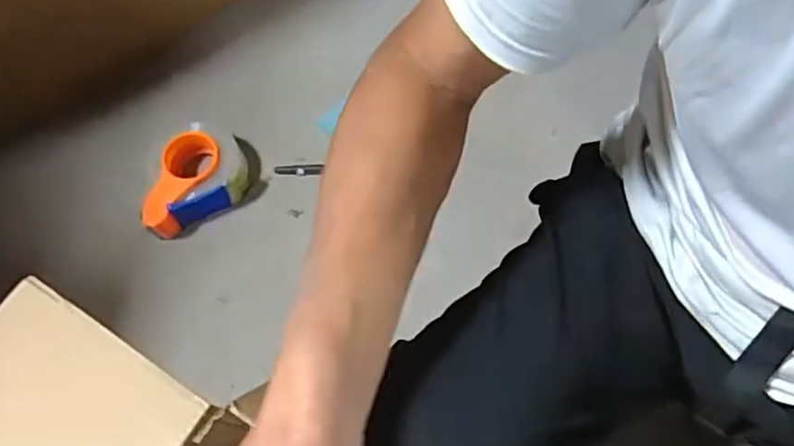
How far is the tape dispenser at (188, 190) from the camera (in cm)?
90.3
